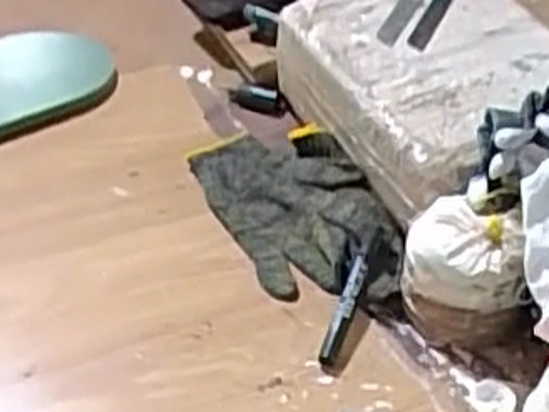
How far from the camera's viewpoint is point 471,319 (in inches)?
28.52

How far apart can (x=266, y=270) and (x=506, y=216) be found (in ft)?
0.670

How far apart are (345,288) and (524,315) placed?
0.136 metres

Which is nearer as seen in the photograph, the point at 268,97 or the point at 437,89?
the point at 437,89

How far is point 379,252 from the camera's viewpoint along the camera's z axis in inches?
31.37

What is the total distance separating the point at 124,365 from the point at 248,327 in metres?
0.096

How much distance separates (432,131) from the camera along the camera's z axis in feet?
2.507

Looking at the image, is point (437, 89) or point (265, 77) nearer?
point (437, 89)

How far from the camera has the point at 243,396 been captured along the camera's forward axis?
70.4 centimetres

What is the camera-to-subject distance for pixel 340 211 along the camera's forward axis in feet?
2.695

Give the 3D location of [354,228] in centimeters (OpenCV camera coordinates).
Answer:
(6.3, 1.8, 80.5)

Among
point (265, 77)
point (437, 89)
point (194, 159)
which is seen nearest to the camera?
point (437, 89)

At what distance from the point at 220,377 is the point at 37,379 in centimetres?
12.6

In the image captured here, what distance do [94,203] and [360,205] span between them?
0.745 ft

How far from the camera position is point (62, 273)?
2.653 feet

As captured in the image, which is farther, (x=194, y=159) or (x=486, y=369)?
(x=194, y=159)

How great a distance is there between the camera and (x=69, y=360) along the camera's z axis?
729 millimetres

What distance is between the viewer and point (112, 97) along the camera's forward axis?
969 mm

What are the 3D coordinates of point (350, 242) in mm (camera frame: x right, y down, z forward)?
(60, 28, 798)

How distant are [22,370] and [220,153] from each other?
28.2 cm

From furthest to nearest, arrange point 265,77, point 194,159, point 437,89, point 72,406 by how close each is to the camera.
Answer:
point 265,77 → point 194,159 → point 437,89 → point 72,406

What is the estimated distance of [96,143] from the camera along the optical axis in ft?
3.047

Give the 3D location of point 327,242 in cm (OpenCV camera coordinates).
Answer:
(4.2, 2.9, 80.7)
